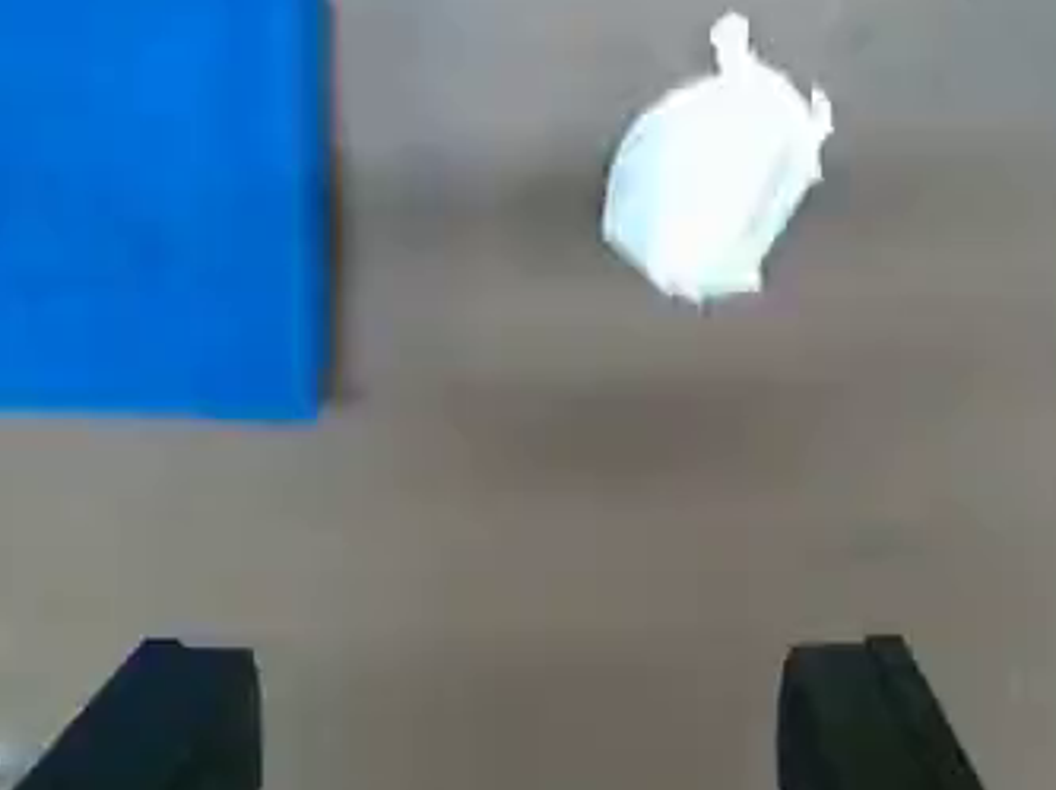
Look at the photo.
Input: If you rescaled a life-size picture of the used tissue to the real size of the blue cloth at (45, 128), would it get smaller?
Output: no
Input: Which of the used tissue or the blue cloth at (45, 128) would throw a shadow covering less area if both stood equally far from a single light?
Output: the used tissue
Input: Suppose a fan blew on the used tissue from the side that faces the centre of the picture. Which way would it get pushed, left or right?
Output: right
Input: Suppose the lens faces south horizontally: is the used tissue more to the east or west of the image centre?
Output: west
